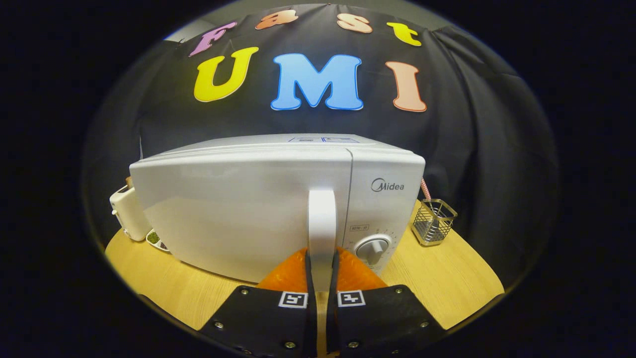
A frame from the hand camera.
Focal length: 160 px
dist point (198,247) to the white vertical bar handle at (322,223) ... 7.0 inches
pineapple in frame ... no
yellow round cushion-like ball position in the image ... yellow round cushion-like ball not found
